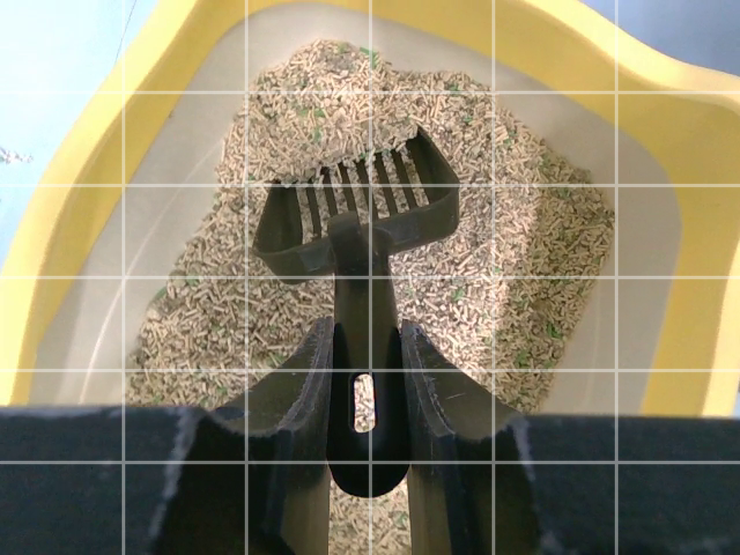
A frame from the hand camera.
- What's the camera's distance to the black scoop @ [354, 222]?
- The black scoop @ [354, 222] is at a depth of 16.2 cm.
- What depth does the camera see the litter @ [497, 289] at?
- The camera's distance to the litter @ [497, 289] comes out to 25.5 cm.
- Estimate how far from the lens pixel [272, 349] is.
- The estimated depth of pixel [272, 349] from the camera is 25.3 cm.
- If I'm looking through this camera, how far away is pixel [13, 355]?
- Along the camera's viewing axis, pixel [13, 355] is 14.9 cm out.
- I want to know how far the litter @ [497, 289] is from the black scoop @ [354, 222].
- The straight-line distance between the litter @ [497, 289] and the black scoop @ [354, 222] is 12.3 cm.
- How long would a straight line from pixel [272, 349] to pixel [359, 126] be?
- The distance of pixel [272, 349] from pixel [359, 126] is about 14.1 cm.
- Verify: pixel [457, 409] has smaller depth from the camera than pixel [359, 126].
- Yes
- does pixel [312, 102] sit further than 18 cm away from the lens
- Yes
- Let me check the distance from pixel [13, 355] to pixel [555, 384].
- The actual distance between pixel [13, 355] and pixel [555, 384] is close to 26.6 cm.
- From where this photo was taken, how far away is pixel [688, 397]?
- The distance from the camera to pixel [688, 397] is 15.9 cm.
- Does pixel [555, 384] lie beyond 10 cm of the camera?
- Yes
